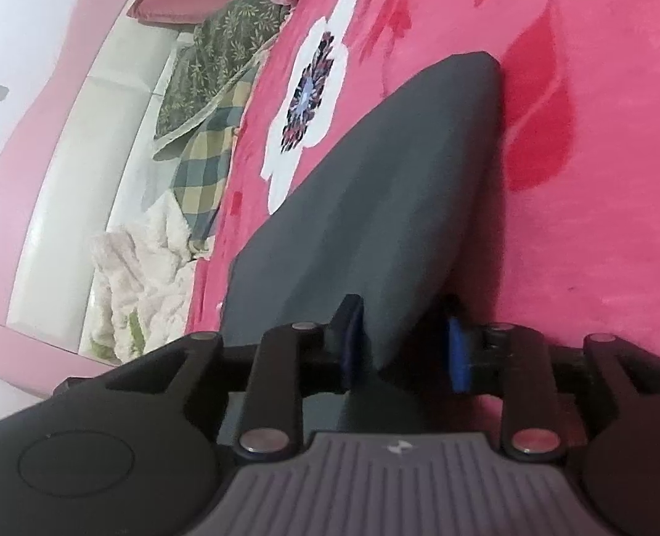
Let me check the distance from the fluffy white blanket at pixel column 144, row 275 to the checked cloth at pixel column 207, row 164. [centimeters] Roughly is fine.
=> Roughly 26 cm in a straight line.
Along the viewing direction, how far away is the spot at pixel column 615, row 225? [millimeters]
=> Estimated at 106 mm.
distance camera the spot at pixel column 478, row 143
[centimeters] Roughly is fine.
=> Roughly 15 cm from the viewpoint.
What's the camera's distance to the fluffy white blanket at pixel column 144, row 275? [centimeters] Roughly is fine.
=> Depth: 87 cm.
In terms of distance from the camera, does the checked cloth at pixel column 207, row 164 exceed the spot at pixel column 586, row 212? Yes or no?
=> yes
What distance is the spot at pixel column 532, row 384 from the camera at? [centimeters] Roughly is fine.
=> The camera is 7 cm from the spot at pixel column 532, row 384.
